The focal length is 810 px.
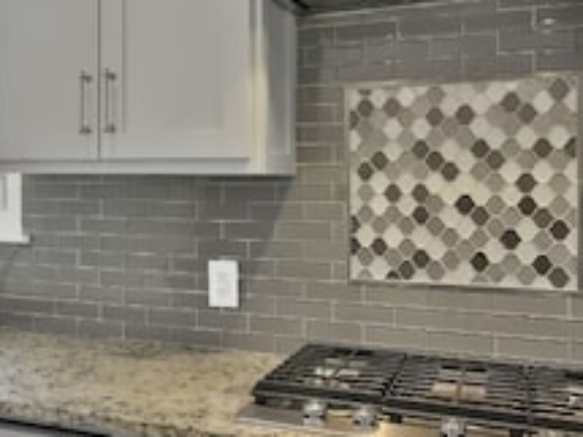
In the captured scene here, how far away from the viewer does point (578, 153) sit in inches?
79.0

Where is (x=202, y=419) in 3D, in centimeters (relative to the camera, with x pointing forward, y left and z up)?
(158, 18, -39)

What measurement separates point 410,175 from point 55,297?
1123 mm

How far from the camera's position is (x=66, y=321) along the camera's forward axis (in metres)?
2.40

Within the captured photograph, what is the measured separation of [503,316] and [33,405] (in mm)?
1136

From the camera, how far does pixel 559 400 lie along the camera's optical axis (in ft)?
5.59

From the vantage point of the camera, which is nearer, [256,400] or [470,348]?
[256,400]

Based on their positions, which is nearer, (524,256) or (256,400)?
(256,400)

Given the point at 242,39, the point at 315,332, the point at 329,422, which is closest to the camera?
the point at 329,422

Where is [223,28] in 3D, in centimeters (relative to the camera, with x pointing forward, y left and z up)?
(187, 16, 45)

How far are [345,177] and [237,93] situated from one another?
43 centimetres

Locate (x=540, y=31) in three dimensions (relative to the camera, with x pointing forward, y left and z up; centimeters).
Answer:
(201, -58, 45)

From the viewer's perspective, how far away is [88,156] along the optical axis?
1996 millimetres

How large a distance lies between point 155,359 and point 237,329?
256 mm

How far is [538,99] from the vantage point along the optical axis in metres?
2.02

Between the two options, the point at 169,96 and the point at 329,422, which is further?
the point at 169,96

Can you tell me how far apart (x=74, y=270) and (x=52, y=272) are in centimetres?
8

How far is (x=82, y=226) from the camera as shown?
7.85ft

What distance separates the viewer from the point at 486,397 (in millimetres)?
1691

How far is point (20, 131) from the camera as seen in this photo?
2.05 metres

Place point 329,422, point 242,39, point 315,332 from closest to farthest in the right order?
point 329,422 → point 242,39 → point 315,332

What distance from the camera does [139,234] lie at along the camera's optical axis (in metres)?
2.33

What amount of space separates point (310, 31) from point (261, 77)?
0.34m
